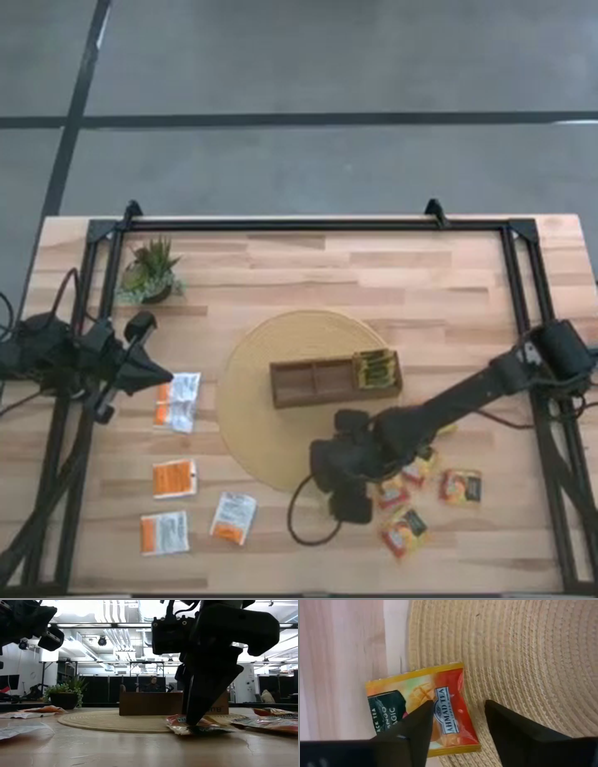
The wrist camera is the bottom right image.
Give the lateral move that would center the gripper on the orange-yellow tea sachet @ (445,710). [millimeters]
Left by 13 mm
